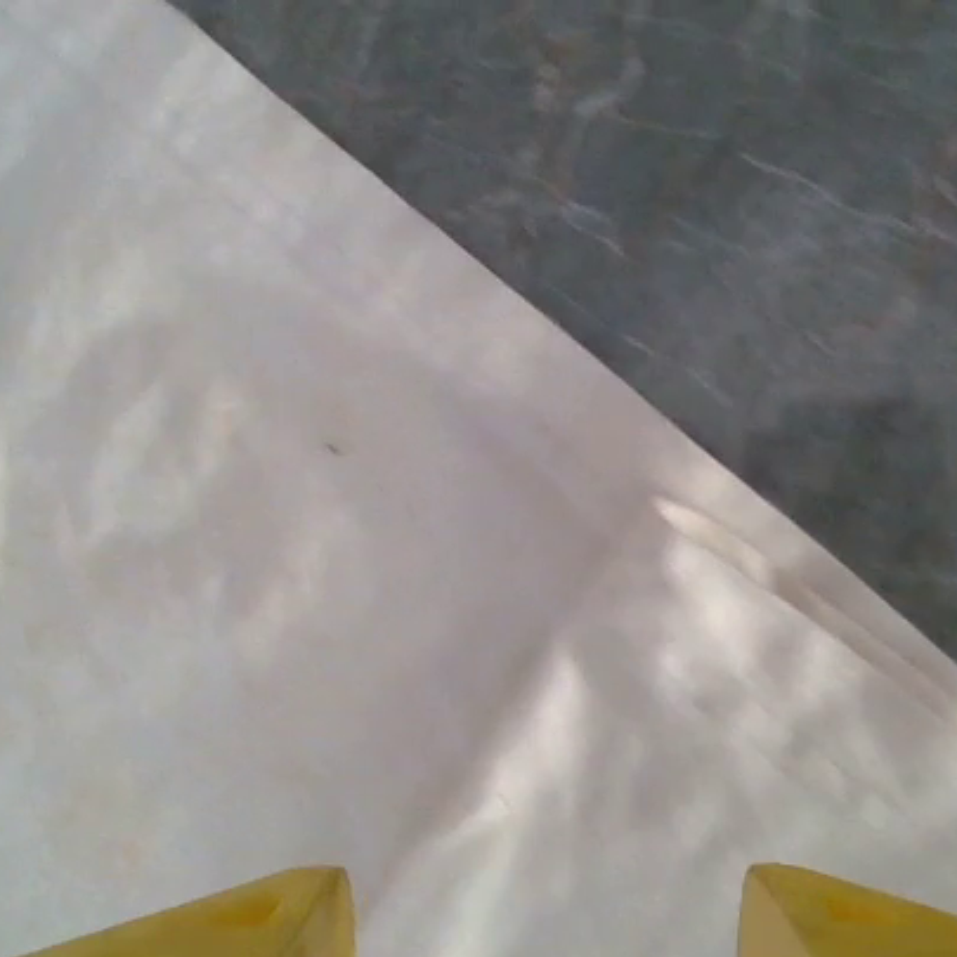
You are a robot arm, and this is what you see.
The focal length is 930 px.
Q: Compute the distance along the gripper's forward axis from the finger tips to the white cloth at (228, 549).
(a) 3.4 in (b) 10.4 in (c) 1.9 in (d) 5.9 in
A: (a)
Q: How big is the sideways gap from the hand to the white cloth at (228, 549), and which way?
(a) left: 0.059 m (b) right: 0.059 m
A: (a)
